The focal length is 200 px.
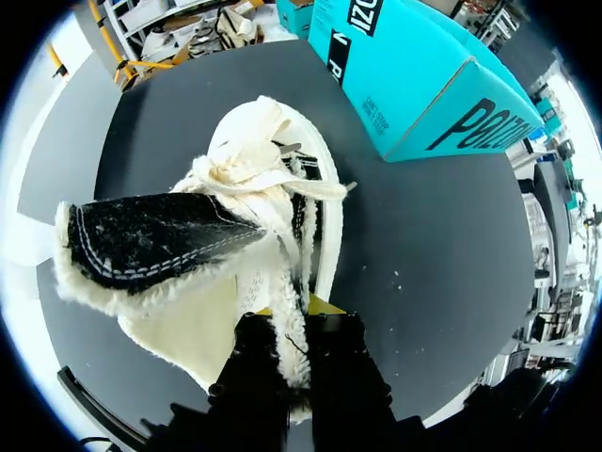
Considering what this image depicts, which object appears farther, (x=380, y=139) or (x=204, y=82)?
(x=204, y=82)

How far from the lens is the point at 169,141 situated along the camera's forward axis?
0.189 meters

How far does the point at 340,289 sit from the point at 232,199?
0.127 meters

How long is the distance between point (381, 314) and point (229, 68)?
38.1cm

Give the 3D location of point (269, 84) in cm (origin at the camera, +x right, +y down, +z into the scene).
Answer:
(-4.2, -18.7, 21.8)

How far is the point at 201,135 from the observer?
0.636 ft

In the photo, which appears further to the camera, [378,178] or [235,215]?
[378,178]

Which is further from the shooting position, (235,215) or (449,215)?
(449,215)

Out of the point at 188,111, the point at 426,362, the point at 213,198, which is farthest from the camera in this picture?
the point at 188,111

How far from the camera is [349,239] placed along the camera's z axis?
18.2cm

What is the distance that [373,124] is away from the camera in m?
0.191

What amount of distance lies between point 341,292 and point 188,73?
382 millimetres

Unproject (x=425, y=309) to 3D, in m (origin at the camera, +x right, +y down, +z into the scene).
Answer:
(0.137, 0.095, 0.172)

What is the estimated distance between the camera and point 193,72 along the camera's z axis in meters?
0.218

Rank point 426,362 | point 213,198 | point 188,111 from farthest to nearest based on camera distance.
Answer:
1. point 188,111
2. point 426,362
3. point 213,198

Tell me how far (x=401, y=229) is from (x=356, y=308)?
3.63 inches

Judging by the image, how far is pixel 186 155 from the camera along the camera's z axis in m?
0.187

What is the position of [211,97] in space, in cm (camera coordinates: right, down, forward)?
(-12.0, -16.8, 20.7)

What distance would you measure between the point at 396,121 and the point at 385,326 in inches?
7.83

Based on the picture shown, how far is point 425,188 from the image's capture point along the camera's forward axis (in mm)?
203

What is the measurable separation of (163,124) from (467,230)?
1.422 feet

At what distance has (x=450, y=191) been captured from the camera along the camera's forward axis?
207mm

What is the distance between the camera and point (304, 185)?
10.3cm
